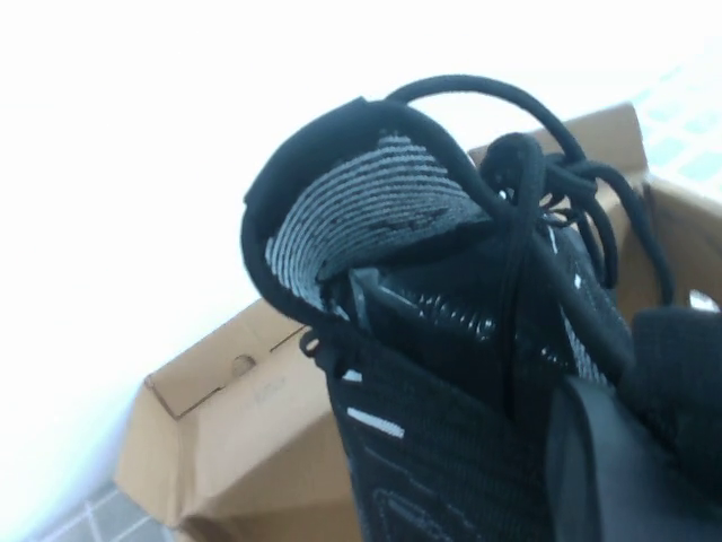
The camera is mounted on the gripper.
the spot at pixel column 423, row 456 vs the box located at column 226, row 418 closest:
The spot at pixel column 423, row 456.
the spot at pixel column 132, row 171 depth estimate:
45.5 cm.
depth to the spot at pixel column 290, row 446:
35.3 cm.
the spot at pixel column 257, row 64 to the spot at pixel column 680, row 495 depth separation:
38.9 cm.
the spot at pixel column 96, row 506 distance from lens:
54.4 cm.
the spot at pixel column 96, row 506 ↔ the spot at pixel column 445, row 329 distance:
48.0 cm.
